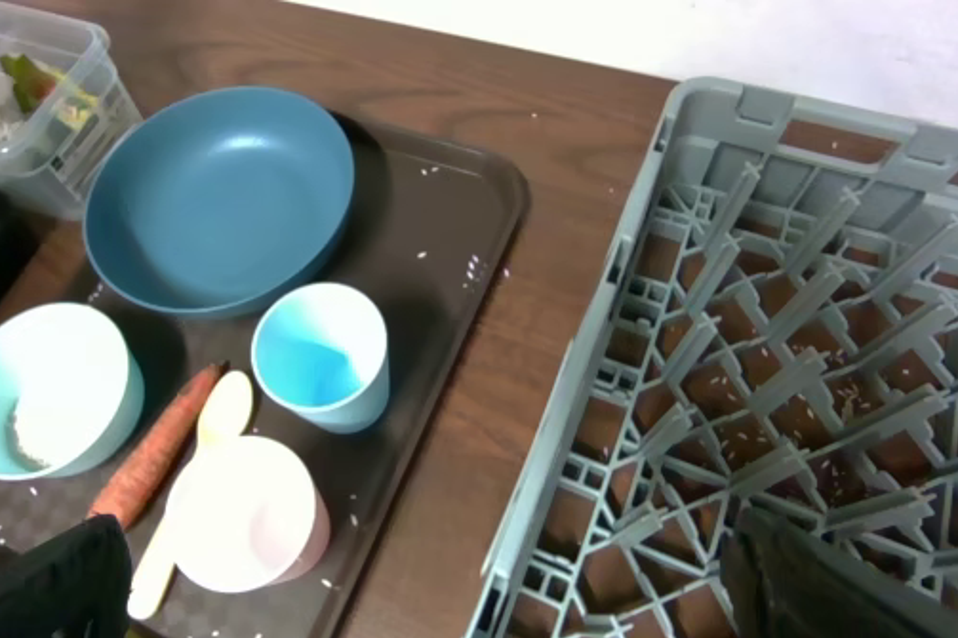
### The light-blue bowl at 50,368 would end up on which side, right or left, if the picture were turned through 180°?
right

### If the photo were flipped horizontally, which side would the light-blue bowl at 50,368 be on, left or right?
right

